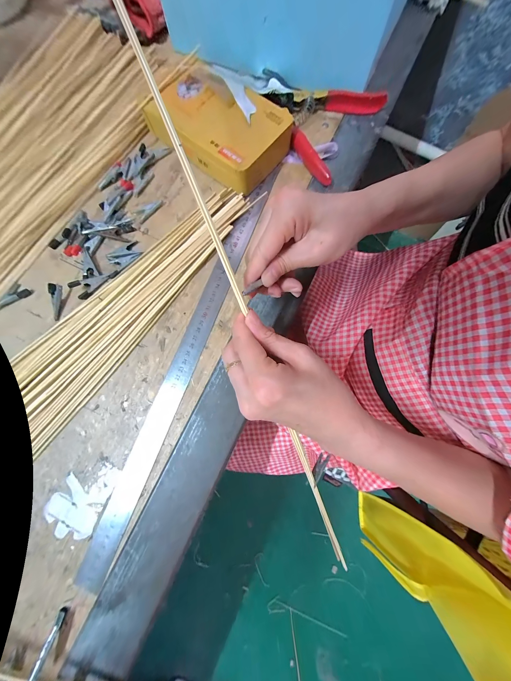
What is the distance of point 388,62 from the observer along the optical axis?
0.324 m

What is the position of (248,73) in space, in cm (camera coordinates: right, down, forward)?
(-1.1, -39.1, 32.4)

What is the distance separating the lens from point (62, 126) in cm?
31.3

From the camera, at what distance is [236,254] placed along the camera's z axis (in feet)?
0.930

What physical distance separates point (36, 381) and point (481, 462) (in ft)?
1.544

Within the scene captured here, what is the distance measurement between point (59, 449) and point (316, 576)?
98.9 centimetres

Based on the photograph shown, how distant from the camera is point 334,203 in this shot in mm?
173

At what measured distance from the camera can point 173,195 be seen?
0.996 feet

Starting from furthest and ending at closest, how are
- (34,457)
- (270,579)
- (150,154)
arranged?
1. (270,579)
2. (150,154)
3. (34,457)

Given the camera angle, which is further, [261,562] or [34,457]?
[261,562]

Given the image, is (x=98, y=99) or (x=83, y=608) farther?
(x=98, y=99)

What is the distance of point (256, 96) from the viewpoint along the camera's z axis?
27.9 centimetres

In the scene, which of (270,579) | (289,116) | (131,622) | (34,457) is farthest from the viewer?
(270,579)

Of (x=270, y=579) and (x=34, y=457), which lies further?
(x=270, y=579)

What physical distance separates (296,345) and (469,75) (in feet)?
3.256

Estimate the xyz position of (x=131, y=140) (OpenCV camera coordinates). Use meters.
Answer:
(-0.175, -0.282, 0.313)

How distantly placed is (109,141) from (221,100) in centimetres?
16.5

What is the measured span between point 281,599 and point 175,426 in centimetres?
96.1

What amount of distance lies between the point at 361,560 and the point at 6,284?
1.201 metres

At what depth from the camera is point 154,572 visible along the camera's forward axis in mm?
215

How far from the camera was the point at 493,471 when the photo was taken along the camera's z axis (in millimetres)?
204

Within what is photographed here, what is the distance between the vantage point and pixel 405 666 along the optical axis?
77.3 cm

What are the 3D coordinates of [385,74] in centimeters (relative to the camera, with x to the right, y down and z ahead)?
(19.4, -39.7, 33.1)
